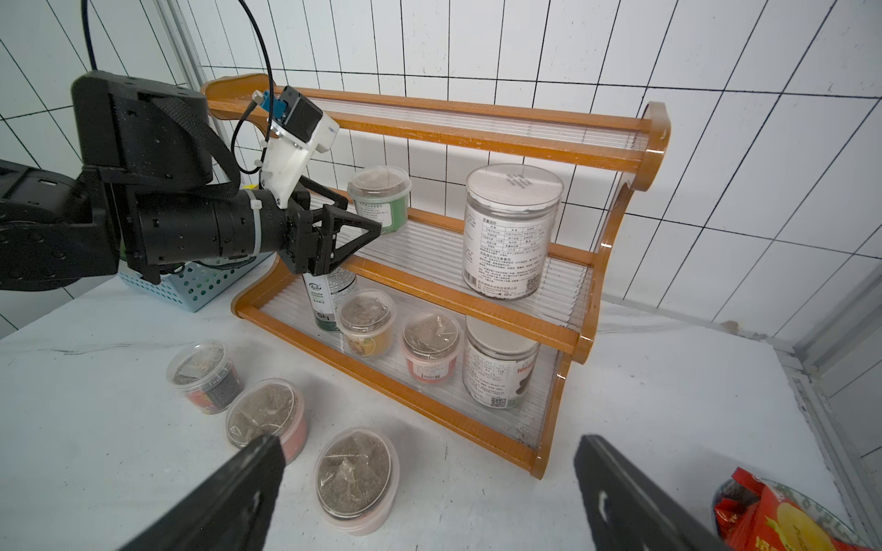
How far across, left or right, is the pink-based cup at <258, 416> from the jaws?
7.2 in left or so.
Would the hand remain short of the pink-based cup at <258, 416> following a 5 in forward move along its axis? (yes/no)
yes
